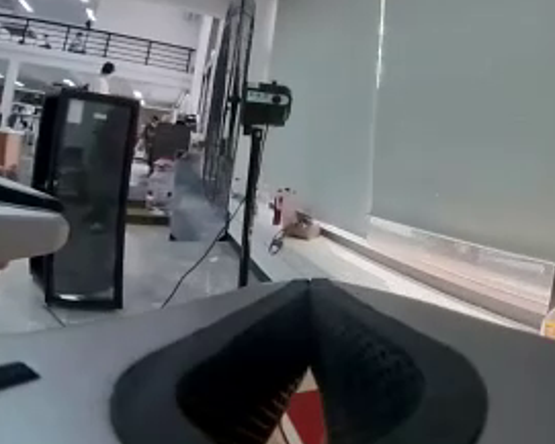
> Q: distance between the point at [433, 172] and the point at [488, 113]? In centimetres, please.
29.8 centimetres
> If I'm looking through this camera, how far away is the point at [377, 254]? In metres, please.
1.406 metres
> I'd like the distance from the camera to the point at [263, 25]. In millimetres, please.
2722 millimetres
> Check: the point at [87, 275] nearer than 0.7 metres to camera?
no
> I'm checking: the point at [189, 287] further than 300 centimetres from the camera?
no
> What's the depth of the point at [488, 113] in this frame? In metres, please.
0.795 metres
